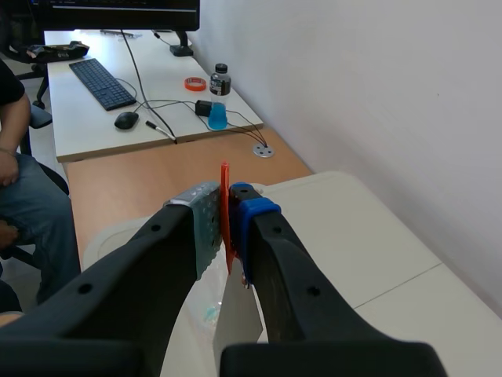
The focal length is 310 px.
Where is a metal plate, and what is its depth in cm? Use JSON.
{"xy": [263, 152], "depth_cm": 106.0}
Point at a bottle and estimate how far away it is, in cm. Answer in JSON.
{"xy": [220, 86], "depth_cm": 99.7}
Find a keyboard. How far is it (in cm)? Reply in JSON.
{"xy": [98, 80], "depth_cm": 121.9}
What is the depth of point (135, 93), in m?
1.21
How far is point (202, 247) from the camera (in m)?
0.11
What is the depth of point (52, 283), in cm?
115.7
